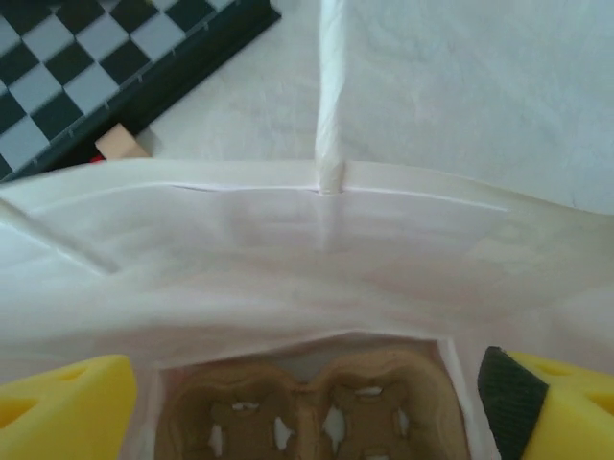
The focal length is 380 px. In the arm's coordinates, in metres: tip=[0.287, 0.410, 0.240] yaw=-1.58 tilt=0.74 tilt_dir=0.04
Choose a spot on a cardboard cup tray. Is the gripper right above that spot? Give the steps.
Cardboard cup tray: at (384, 407)
Spot straight below the gripper: (322, 351)
Offset right in the image ≈ 0.045 m
Offset up in the image ≈ -0.041 m
Image right, in the arm's axes = (cos(yaw), sin(yaw)) = (cos(-1.58), sin(-1.58)) = (-0.009, -1.000)
Image up, in the arm's axes = (-sin(yaw), cos(yaw)) = (1.000, -0.009)
Move = offset right × image right + offset up × image up = 0.045 × (-0.009, -1.000) + (-0.041) × (1.000, -0.009) = (-0.041, -0.045) m
Goal = tip + move = (0.287, 0.410) + (-0.041, -0.045) = (0.246, 0.365) m
Distance to move = √((-0.041)² + (-0.045)²) = 0.061 m
Lined up (within 0.02 m)? 0.061 ≥ 0.02, so no
